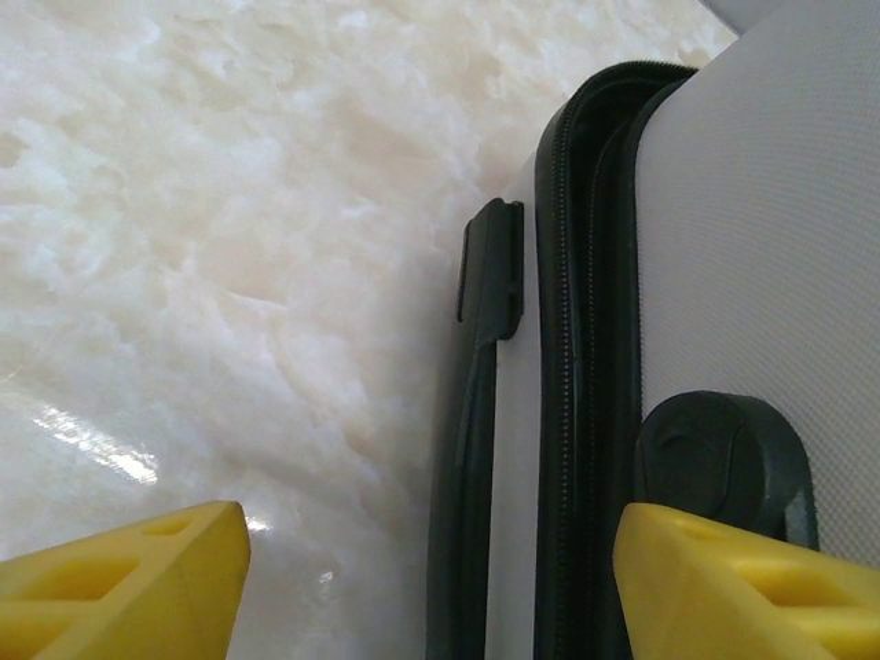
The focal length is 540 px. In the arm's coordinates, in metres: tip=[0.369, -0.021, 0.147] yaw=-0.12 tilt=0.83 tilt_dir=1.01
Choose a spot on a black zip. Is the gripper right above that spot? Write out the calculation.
Black zip: at (586, 344)
Spot straight below the gripper: (290, 506)
Error right in the picture ≈ 0.056 m
Error up in the picture ≈ 0.046 m
Picture right, in the arm's axes = (cos(yaw), sin(yaw)) = (cos(-0.12), sin(-0.12)) = (0.993, -0.120)
Picture up, in the arm's axes = (-sin(yaw), cos(yaw)) = (0.120, 0.993)
Move = error right × picture right + error up × picture up = 0.056 × (0.993, -0.120) + 0.046 × (0.120, 0.993) = (0.061, 0.039) m
Goal = tip + move = (0.369, -0.021) + (0.061, 0.039) = (0.430, 0.018) m
Length of the move = √(0.061² + 0.039²) = 0.072 m
Lined up (within 0.02 m)? 0.072 ≥ 0.02, so no
